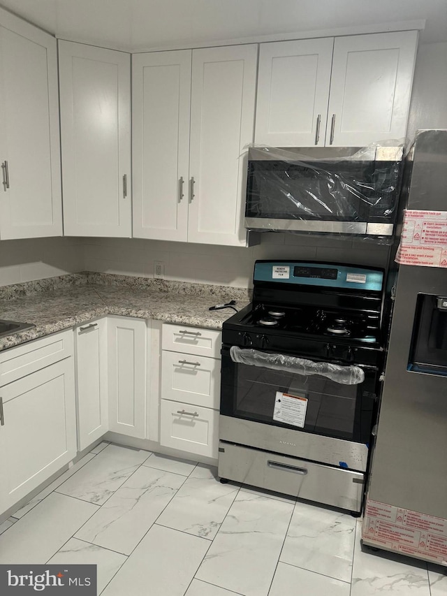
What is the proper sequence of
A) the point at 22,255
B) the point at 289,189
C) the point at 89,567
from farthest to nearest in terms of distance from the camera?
the point at 22,255 → the point at 289,189 → the point at 89,567

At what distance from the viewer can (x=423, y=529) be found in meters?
1.73

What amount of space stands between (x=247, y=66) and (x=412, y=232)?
124 centimetres

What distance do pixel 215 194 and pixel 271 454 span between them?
1401mm

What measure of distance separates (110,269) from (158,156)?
95 cm

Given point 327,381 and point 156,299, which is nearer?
point 327,381

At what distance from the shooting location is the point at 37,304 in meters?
2.36

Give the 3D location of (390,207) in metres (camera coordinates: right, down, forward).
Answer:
(0.77, -0.41, 1.93)

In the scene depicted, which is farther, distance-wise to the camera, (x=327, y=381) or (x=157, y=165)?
(x=157, y=165)

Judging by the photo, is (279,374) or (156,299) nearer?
(279,374)

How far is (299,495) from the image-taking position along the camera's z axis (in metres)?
2.10

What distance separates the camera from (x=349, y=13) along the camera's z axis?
181 cm

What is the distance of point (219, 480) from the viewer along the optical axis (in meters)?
2.27

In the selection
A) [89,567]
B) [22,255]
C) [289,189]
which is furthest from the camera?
[22,255]

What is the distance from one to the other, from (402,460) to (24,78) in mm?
2491

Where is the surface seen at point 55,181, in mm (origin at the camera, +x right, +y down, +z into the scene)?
(-941, -654, 2357)

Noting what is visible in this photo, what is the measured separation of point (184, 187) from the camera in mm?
2375

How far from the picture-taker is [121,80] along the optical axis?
236cm

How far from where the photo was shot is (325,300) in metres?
2.32

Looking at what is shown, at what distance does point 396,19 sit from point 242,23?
69 centimetres

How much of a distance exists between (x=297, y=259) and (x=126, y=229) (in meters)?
1.03

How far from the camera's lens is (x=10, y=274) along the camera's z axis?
97.4 inches

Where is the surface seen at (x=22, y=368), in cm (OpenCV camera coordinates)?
(-88, 31, 184)
